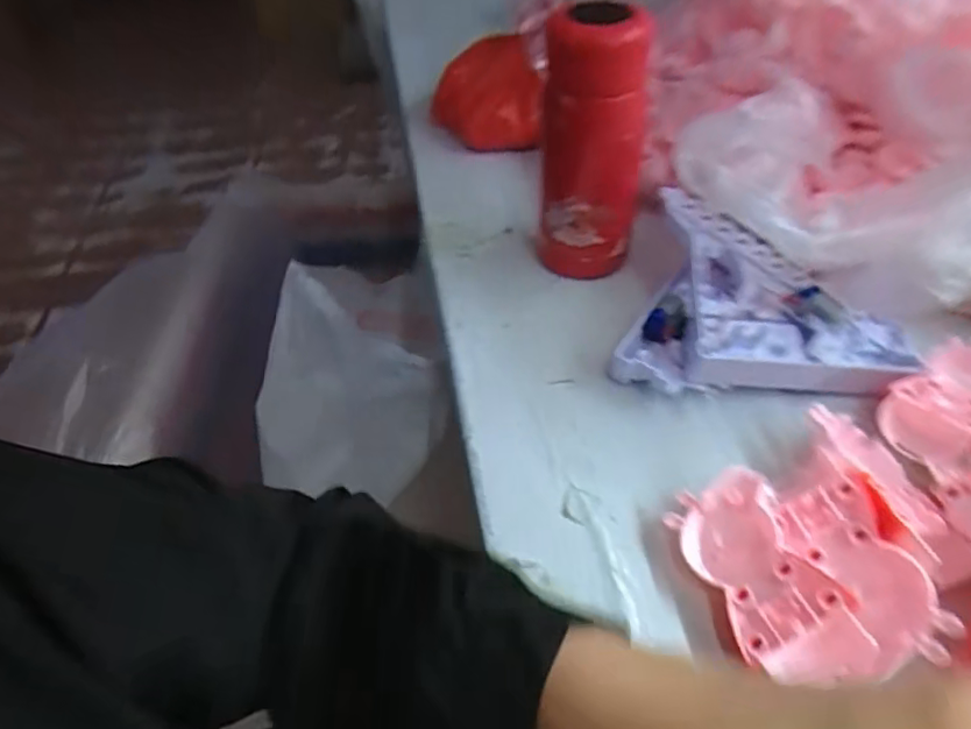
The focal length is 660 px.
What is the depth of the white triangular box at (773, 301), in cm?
43.1
